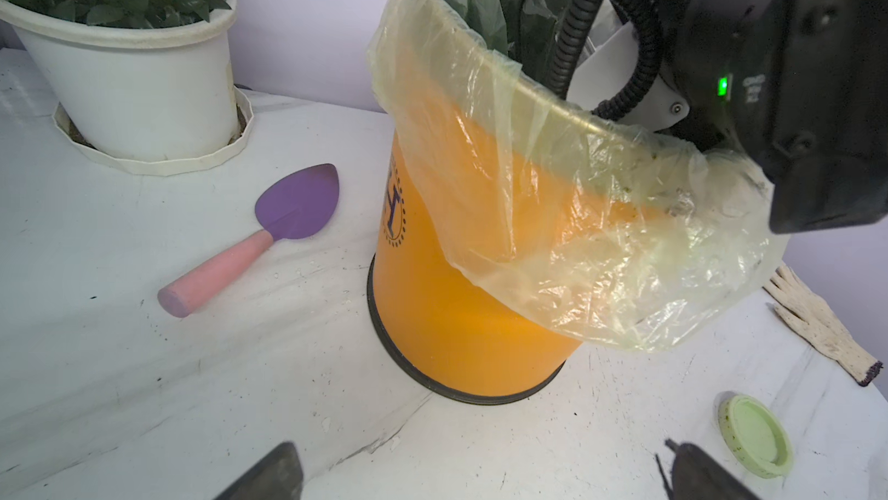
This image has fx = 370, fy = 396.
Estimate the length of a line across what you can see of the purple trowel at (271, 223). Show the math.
Physical span: about 19.7 cm
Edges: (158, 296), (338, 180)
Span in pixels = sqrt((338 - 158)^2 + (296 - 180)^2) = 214 px
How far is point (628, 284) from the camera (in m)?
0.173
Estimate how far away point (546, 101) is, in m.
0.144
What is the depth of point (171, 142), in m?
0.354
